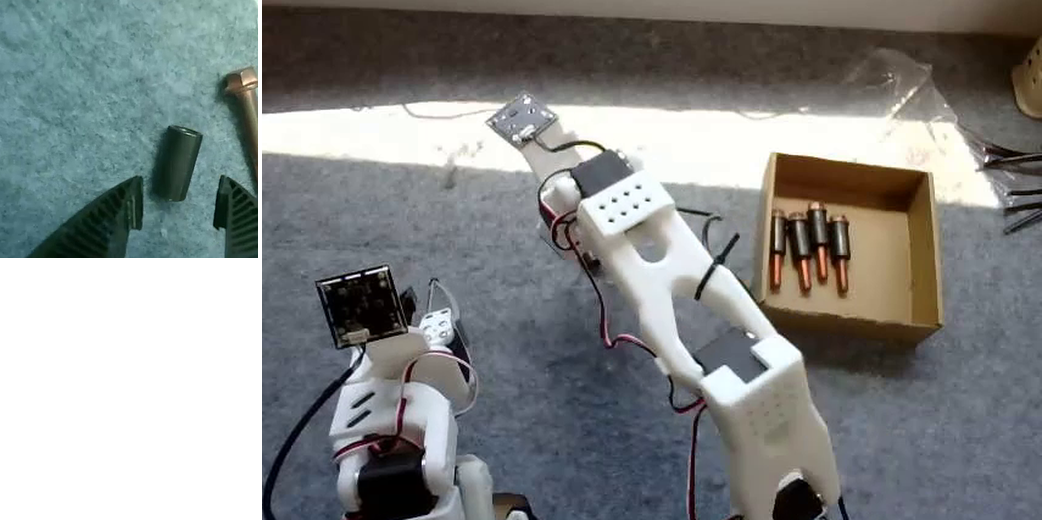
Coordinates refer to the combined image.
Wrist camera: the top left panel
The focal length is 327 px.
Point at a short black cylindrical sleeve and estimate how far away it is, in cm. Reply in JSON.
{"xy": [179, 162], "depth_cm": 15.7}
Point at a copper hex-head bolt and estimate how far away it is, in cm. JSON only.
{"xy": [255, 140], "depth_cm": 16.4}
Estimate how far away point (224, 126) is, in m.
0.172
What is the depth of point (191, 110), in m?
0.171
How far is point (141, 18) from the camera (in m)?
0.165
